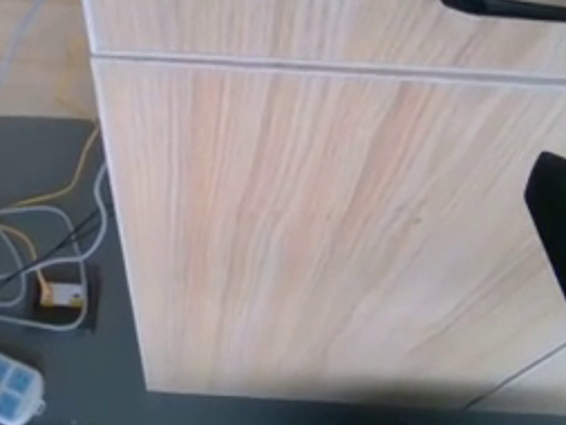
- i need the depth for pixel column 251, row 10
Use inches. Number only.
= 13.6
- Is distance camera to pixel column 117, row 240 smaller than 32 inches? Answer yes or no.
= No
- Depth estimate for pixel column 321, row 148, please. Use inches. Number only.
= 17.8
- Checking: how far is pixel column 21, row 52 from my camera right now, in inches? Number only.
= 40.0
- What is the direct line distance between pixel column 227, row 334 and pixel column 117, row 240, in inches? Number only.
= 15.2
